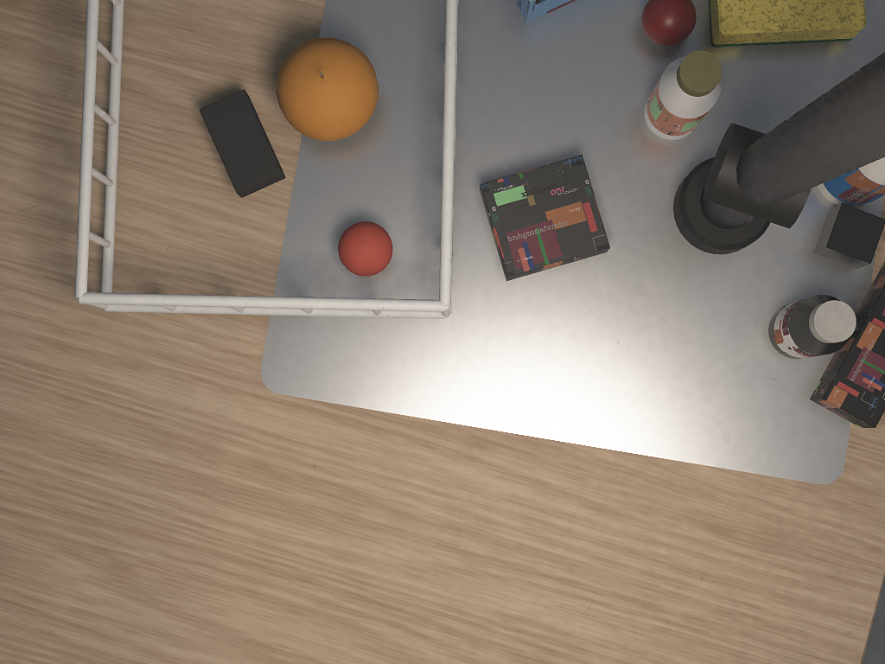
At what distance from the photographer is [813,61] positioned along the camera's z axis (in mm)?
1024

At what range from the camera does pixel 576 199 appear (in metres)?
0.991

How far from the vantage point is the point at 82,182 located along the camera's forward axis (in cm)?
94.5

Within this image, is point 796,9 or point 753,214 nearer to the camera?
point 753,214

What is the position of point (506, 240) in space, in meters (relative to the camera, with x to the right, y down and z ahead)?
(0.049, -0.071, 0.990)

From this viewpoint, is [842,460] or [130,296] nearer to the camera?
[130,296]

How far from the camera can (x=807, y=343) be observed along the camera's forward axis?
36.65 inches

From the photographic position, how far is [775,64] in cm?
102.5

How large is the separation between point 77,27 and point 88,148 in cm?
14.5

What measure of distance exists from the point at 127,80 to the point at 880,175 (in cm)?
58.6

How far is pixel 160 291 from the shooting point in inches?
40.14

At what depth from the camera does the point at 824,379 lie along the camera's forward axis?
0.996 m

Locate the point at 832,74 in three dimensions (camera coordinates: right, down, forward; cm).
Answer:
(31.3, -20.6, 102.3)

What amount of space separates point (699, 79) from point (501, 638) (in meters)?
0.450

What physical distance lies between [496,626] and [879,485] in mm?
320

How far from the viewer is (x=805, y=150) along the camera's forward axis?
0.675 m
